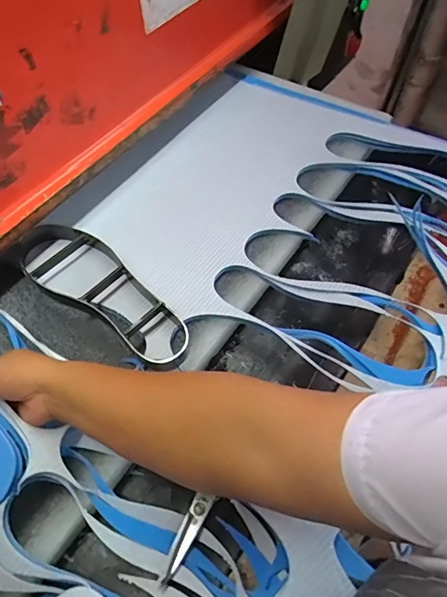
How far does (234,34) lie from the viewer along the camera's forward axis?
0.73m

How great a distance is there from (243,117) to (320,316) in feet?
1.29

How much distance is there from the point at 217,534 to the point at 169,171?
517mm

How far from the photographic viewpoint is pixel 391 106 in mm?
1736

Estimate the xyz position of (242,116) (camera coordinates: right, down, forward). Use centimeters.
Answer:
(3.4, -32.3, 73.8)

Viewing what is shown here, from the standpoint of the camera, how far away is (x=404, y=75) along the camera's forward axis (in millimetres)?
1575

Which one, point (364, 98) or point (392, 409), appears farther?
point (364, 98)

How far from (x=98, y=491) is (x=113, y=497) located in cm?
1.8

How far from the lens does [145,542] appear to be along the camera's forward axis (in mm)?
434

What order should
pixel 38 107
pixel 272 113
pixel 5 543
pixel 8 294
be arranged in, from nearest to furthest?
pixel 5 543 → pixel 38 107 → pixel 8 294 → pixel 272 113

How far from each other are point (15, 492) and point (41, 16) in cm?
48.2

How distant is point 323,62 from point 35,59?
2.456 feet

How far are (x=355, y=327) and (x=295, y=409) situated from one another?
261mm

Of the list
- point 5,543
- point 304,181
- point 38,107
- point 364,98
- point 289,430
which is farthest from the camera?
point 364,98

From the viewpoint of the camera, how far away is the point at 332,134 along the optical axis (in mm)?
698

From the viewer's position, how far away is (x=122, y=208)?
0.62 m

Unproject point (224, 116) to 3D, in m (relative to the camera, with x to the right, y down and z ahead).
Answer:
(0.001, -0.323, 0.735)

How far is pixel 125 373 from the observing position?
1.283 ft

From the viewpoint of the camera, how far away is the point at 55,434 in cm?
43.6

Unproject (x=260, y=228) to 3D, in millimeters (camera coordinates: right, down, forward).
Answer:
(54, -103, 617)

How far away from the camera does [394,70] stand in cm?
154.8
